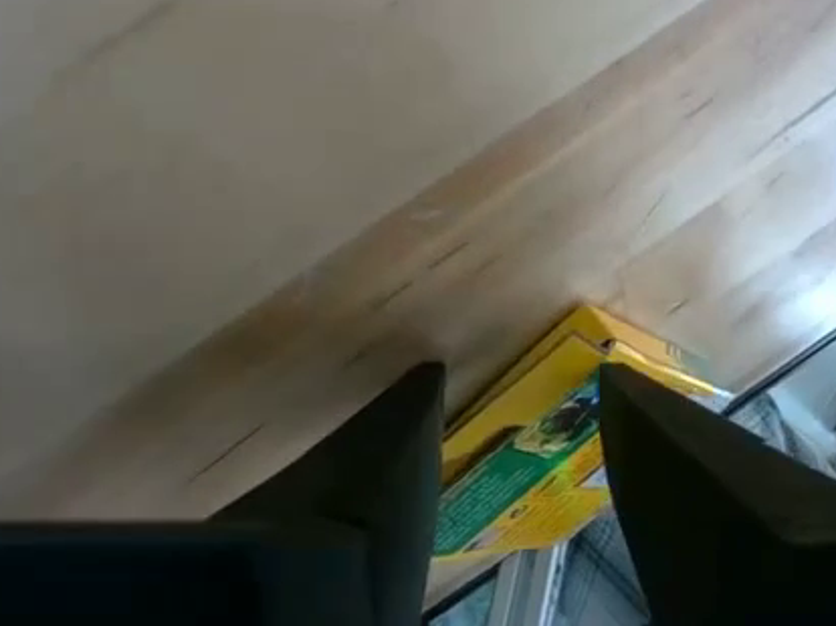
| remaining stroke from the jaw tips to the box seen at 538,453 | 0.022 meters. |
| jaw alignment to the box seen at 538,453 | Right 0.007 meters, down 0.029 meters. |
